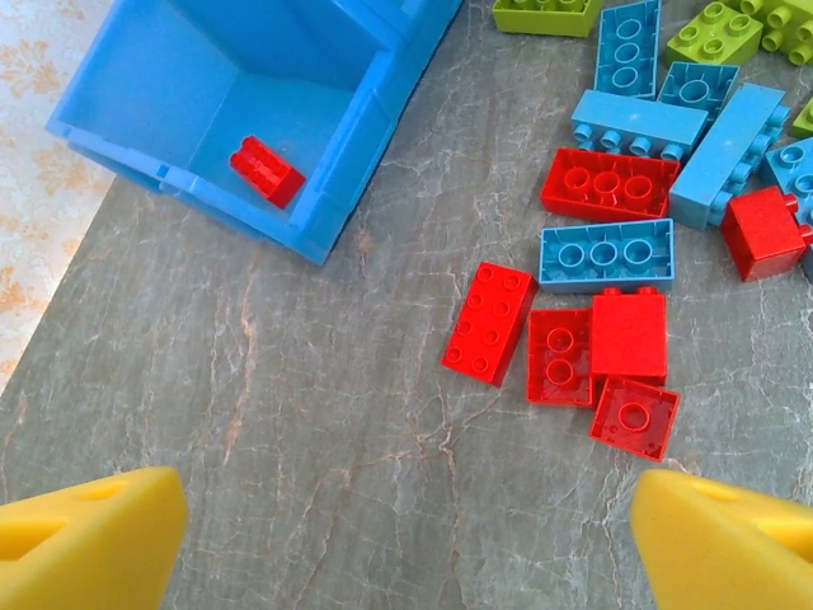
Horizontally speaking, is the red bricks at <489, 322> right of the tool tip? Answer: yep
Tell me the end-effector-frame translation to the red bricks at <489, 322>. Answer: right by 1.8 inches; down by 2.2 inches; forward by 6.9 inches
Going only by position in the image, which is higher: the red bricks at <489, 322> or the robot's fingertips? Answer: the red bricks at <489, 322>
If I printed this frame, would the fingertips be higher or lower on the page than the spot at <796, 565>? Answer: higher
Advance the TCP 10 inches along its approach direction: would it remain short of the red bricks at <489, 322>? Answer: nope
